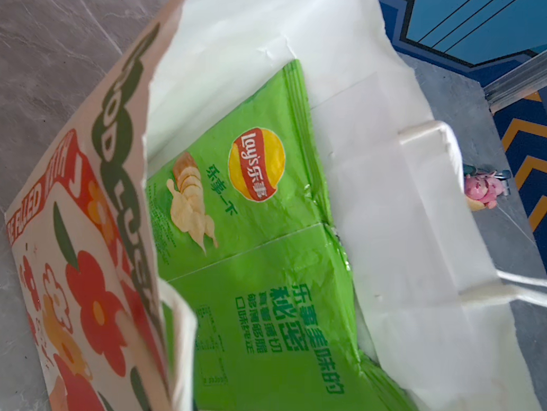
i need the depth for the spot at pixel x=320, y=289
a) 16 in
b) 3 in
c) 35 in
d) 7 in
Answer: d
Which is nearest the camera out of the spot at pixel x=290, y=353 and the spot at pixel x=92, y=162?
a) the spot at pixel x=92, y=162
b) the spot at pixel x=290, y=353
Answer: a
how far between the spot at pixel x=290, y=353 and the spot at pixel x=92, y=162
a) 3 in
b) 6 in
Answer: b
